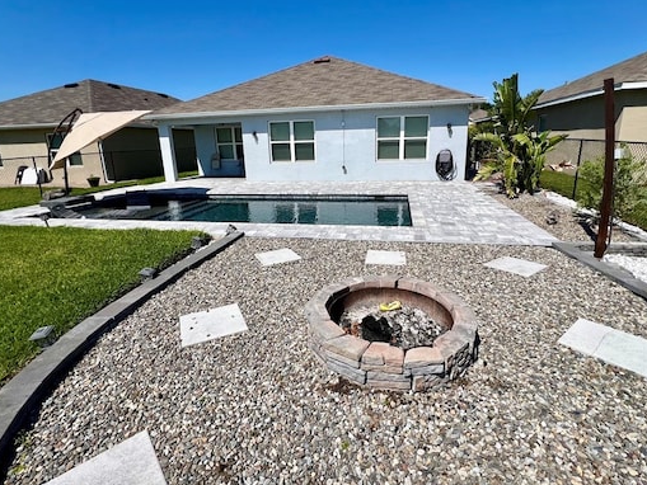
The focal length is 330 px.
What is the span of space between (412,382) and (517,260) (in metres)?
3.49

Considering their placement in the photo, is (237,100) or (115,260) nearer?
(115,260)

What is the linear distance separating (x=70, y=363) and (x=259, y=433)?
1.97 meters

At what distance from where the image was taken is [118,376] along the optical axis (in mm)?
2886

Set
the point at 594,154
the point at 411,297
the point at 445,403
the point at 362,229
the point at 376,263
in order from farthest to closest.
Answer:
the point at 594,154
the point at 362,229
the point at 376,263
the point at 411,297
the point at 445,403

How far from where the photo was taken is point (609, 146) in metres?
4.24

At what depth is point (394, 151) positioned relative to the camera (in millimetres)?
13051

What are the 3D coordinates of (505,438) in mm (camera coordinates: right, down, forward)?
(1151, 1230, 2152)

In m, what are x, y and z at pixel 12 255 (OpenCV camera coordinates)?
(-5.30, 0.20, 5.72)

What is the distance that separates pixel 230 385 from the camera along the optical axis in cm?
273

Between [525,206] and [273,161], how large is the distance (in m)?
9.74

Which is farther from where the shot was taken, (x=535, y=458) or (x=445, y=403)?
(x=445, y=403)

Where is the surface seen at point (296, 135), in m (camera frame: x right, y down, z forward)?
(-1.12, -4.61, 13.70)

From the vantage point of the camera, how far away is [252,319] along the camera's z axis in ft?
12.1

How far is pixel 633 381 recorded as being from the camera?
8.52ft

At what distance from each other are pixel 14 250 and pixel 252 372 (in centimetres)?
589

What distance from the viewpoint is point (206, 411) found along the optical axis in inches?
97.4

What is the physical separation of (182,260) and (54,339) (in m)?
2.20

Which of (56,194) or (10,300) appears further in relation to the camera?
(56,194)

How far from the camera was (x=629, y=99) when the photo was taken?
424 inches

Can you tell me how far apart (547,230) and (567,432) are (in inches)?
212

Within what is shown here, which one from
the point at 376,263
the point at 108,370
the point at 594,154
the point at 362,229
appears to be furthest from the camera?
the point at 594,154

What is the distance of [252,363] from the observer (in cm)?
297
